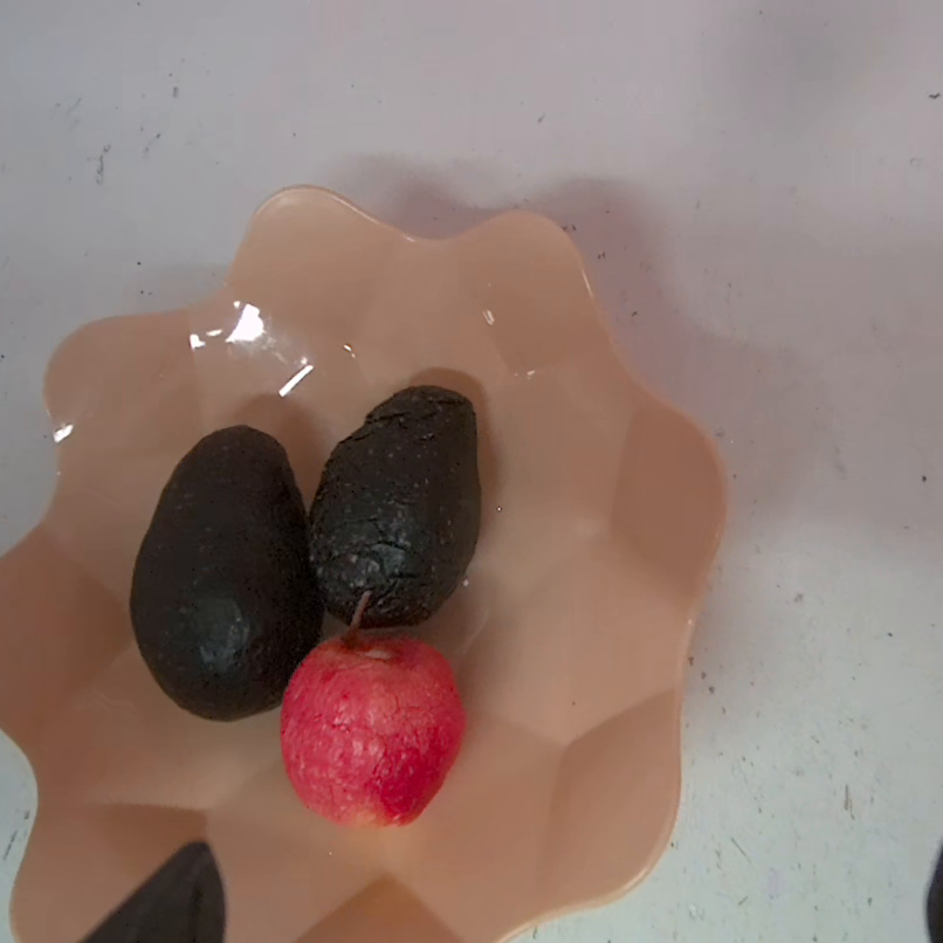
### farther from camera: the red apple @ 370,709 or the glossy fruit bowl @ 346,309?
the glossy fruit bowl

### Is the red apple @ 370,709 more than 7.4 centimeters wide, edge to edge? True or false?
false

### Could you estimate how far the avocado @ 222,572 is from the camera?
approx. 25.8 centimeters

